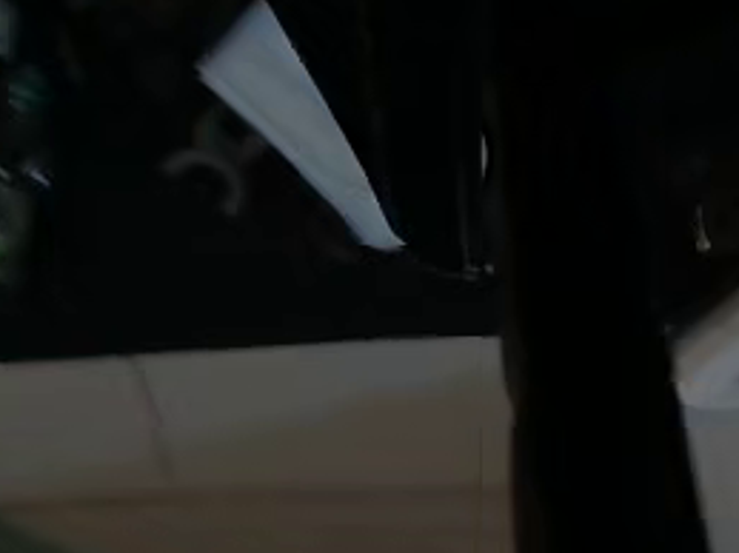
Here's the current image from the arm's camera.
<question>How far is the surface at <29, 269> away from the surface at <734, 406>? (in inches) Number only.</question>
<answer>21.2</answer>
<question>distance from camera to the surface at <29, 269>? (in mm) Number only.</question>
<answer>887</answer>
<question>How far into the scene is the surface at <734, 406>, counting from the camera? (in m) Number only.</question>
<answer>0.795</answer>
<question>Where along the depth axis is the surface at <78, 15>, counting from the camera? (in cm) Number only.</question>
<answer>78.5</answer>
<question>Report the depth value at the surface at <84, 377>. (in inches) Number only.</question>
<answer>36.9</answer>
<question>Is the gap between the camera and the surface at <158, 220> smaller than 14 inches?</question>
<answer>No</answer>
